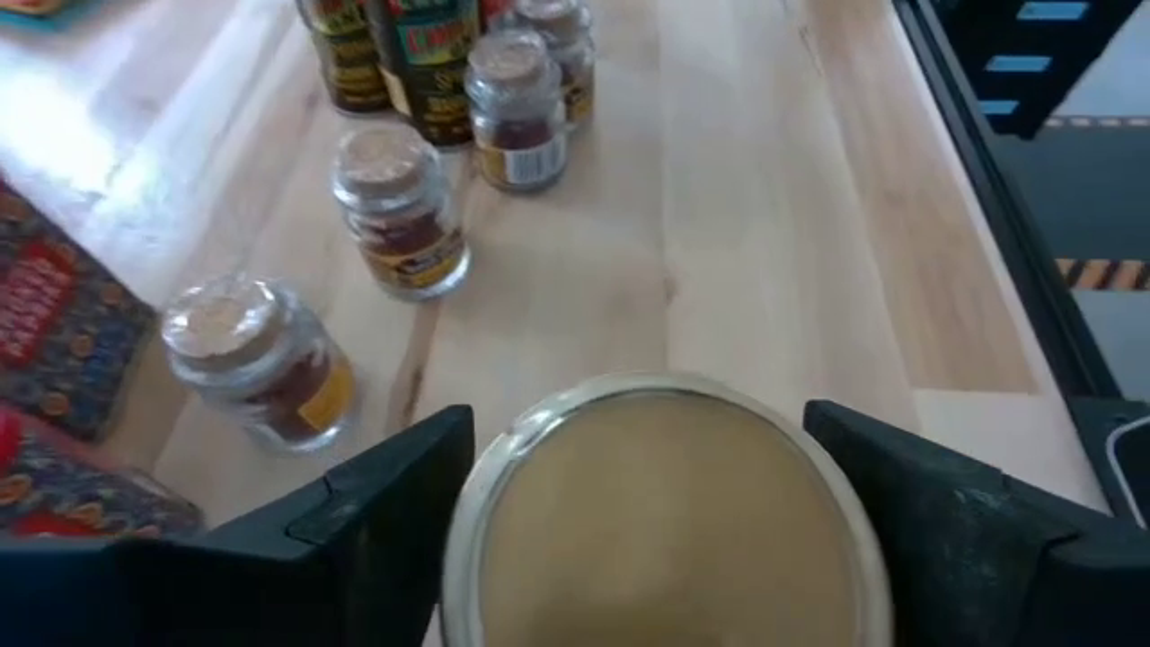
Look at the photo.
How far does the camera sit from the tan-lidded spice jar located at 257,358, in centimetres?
~16.2 centimetres
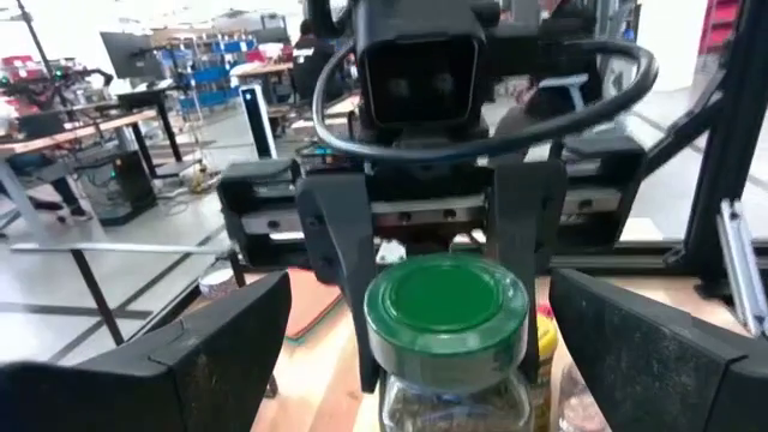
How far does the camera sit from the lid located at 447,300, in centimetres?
~10.4 centimetres
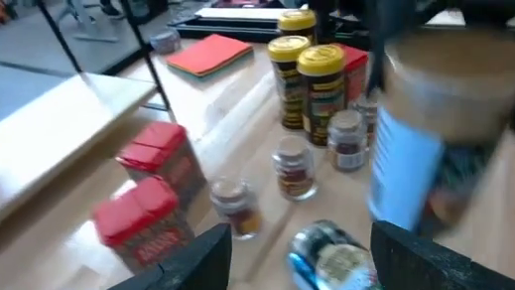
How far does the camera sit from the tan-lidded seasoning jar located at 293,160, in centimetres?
~31.1 centimetres
